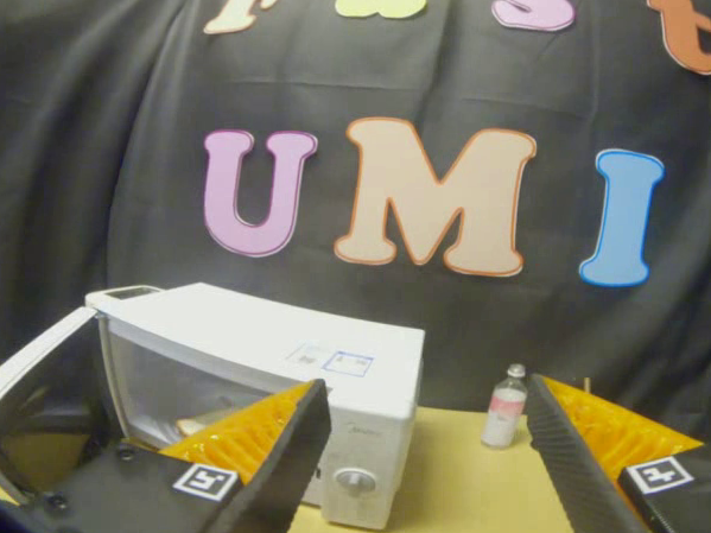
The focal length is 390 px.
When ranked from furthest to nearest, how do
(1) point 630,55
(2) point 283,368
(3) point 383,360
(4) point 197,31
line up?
(4) point 197,31
(1) point 630,55
(3) point 383,360
(2) point 283,368

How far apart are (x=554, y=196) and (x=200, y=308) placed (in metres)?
0.64

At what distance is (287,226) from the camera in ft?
2.51

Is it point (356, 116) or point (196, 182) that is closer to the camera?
point (356, 116)

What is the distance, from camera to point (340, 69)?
0.70 metres

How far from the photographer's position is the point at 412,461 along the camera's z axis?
56.3 cm

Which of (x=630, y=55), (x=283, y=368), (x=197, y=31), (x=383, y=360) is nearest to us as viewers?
(x=283, y=368)

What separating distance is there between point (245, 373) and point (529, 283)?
53.4 cm

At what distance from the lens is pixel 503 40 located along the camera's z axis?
1.989 feet

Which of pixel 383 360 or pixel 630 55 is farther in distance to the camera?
pixel 630 55

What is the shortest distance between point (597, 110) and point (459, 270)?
458 mm

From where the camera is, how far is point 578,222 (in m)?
0.62

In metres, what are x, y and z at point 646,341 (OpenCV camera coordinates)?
(0.588, 0.201, 0.607)

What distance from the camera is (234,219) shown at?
79.9 centimetres

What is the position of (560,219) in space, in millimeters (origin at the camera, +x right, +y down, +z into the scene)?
(380, -95, 626)

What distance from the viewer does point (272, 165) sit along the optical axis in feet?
2.50

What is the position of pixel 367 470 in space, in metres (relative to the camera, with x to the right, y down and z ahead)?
(0.001, 0.240, 0.341)

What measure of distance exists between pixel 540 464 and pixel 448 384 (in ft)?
0.89

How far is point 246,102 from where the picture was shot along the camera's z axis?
768mm

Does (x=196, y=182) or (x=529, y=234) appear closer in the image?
(x=529, y=234)

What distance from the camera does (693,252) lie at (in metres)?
0.54

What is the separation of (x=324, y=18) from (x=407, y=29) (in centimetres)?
21.0

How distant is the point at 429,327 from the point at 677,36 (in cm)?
94.6
